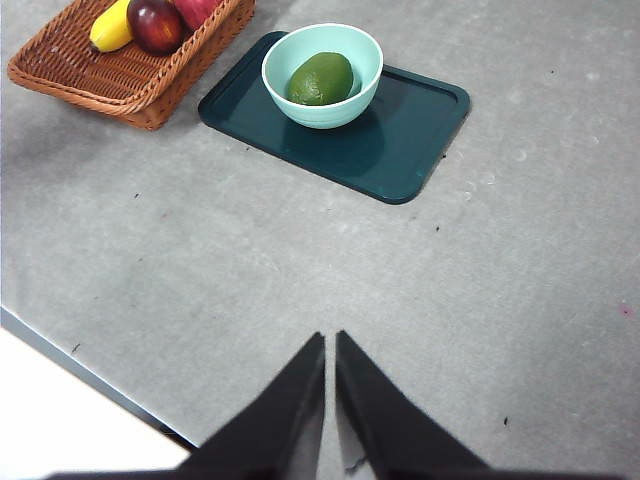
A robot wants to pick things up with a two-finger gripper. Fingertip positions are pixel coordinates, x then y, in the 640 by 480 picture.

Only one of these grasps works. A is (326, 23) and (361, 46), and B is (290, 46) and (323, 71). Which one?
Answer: B

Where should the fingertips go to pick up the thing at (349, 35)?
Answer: [[349, 84], [392, 78]]

